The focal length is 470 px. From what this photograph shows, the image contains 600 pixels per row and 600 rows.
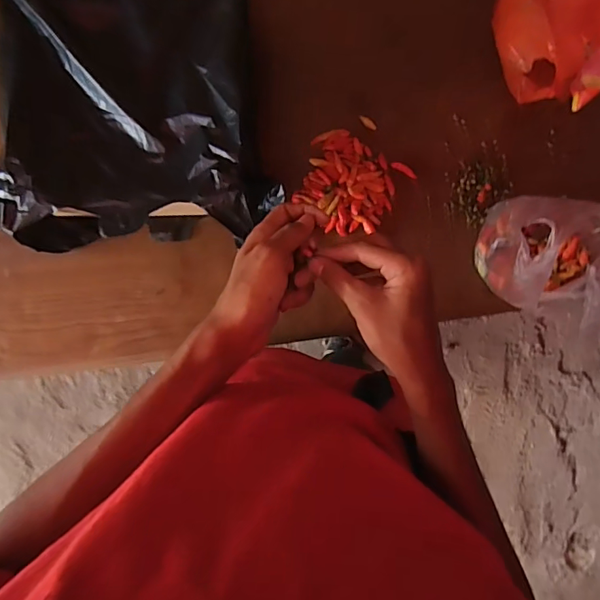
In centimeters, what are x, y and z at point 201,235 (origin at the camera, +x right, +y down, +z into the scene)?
(-13.8, -9.1, 68.5)

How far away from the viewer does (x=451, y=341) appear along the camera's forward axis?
1415mm

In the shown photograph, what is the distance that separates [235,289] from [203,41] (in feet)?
1.272

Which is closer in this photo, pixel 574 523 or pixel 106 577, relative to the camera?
pixel 106 577

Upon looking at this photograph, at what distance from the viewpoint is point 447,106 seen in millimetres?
701

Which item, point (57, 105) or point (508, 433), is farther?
point (508, 433)

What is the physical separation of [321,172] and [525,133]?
1.071ft

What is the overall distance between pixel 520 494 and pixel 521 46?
1271 mm

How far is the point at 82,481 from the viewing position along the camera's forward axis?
322mm

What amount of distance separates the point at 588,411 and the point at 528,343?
289mm

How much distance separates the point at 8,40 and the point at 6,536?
549 millimetres

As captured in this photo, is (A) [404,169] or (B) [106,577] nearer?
(B) [106,577]

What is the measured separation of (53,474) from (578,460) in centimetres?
155.6

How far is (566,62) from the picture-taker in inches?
23.13

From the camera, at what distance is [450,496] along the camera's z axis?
342mm

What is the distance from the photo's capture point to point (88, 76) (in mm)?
585

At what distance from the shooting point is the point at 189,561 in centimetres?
21.1

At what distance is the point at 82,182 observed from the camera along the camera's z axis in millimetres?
576

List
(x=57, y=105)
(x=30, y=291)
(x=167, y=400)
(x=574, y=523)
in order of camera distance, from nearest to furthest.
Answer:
1. (x=167, y=400)
2. (x=57, y=105)
3. (x=30, y=291)
4. (x=574, y=523)

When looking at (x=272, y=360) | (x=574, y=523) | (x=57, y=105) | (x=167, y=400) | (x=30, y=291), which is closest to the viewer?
(x=167, y=400)

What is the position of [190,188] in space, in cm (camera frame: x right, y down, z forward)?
(-12.5, -13.0, 56.2)

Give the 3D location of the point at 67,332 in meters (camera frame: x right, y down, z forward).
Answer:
(-0.318, 0.046, 0.669)

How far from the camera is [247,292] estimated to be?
344 millimetres
